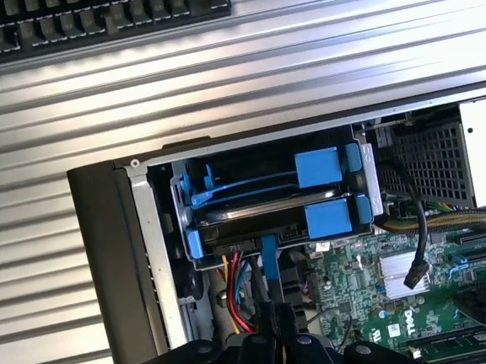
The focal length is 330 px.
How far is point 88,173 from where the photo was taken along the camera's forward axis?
0.612 feet

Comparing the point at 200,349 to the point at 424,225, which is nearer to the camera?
the point at 200,349

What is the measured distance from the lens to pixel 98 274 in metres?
0.19

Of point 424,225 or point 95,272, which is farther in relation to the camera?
point 424,225

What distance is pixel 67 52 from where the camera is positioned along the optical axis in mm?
355

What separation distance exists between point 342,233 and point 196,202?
0.10 metres

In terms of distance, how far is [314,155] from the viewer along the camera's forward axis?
0.20m

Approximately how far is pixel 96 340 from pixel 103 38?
32.6cm

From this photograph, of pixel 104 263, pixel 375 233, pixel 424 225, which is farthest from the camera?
pixel 375 233

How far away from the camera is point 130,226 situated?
18.9 centimetres

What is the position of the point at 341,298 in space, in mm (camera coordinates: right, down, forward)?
(103, 123, 343)

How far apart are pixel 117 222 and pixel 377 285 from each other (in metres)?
0.28

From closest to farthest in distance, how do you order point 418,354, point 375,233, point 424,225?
point 424,225
point 375,233
point 418,354

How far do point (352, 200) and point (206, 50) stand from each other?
240 millimetres

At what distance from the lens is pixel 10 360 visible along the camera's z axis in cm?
36.8

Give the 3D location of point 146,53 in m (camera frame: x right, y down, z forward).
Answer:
(-0.103, -0.137, 0.357)

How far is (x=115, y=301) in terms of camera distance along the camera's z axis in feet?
0.62

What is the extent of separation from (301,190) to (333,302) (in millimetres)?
186

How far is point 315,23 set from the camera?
357mm

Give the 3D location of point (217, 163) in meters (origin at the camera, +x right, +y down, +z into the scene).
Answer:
(-0.018, -0.013, 0.248)

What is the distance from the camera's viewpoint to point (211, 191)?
0.21 m

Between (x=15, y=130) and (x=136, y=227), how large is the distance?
0.26 meters
